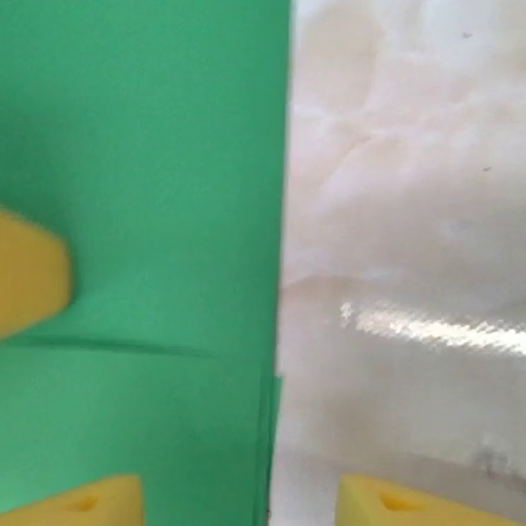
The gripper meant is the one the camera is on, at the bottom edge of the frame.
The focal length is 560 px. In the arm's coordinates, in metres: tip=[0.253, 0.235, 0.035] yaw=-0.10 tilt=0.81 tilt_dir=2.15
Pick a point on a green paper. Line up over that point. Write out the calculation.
Green paper: at (28, 423)
Spot straight below the gripper: (311, 476)
Gap right in the image ≈ -0.091 m
Gap up in the image ≈ 0.008 m
Image right, in the arm's axes = (cos(yaw), sin(yaw)) = (cos(-0.10), sin(-0.10)) = (0.995, -0.100)
Image up, in the arm's axes = (-sin(yaw), cos(yaw)) = (0.100, 0.995)
Move = gap right × image right + gap up × image up = -0.091 × (0.995, -0.100) + 0.008 × (0.100, 0.995) = (-0.090, 0.017) m
New position = tip + move = (0.253, 0.235) + (-0.090, 0.017) = (0.163, 0.252) m
Length of the move = √((-0.090)² + 0.017²) = 0.092 m
Lined up already (within 0.02 m)? 0.092 ≥ 0.02, so no
